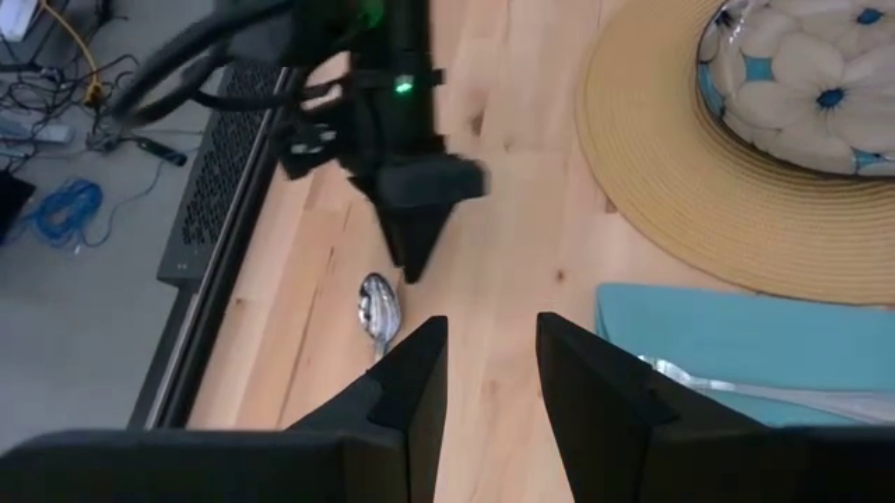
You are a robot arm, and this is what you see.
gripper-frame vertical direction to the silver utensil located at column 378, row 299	down
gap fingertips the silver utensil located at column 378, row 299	290 millimeters
